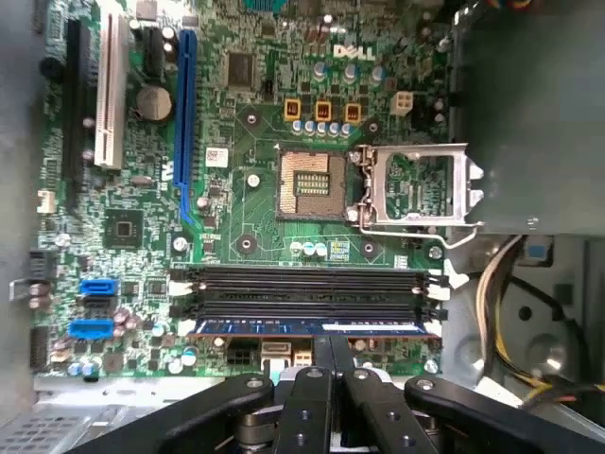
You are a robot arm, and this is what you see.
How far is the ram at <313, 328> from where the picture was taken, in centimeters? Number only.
21.0
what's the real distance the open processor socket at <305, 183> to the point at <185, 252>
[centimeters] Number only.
8.3
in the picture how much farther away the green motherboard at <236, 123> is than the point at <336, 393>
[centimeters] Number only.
10.9
